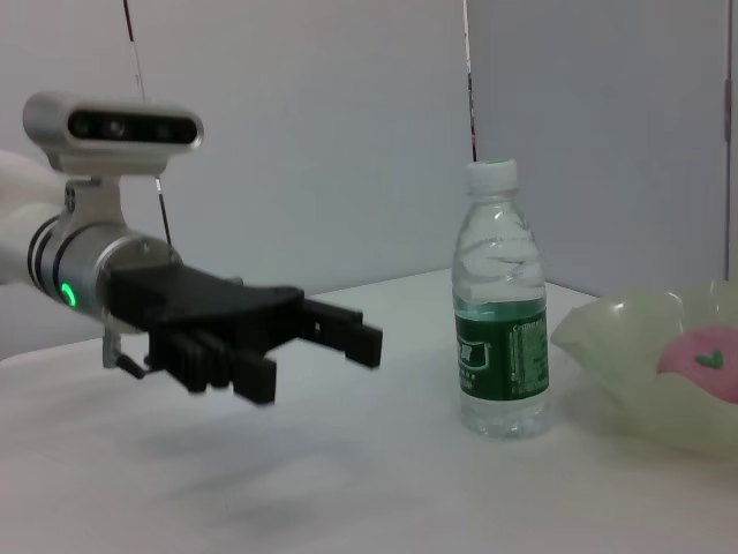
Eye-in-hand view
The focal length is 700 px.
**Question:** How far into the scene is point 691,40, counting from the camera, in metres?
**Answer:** It's about 0.568 m away.

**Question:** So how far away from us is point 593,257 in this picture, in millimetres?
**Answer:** It's 732 mm away.

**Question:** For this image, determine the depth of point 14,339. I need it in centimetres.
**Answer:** I'd say 76.4 cm.

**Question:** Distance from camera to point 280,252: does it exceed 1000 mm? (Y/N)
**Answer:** N

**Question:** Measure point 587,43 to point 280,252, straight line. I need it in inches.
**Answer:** About 16.2 in apart.

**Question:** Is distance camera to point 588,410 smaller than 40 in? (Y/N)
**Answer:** Y

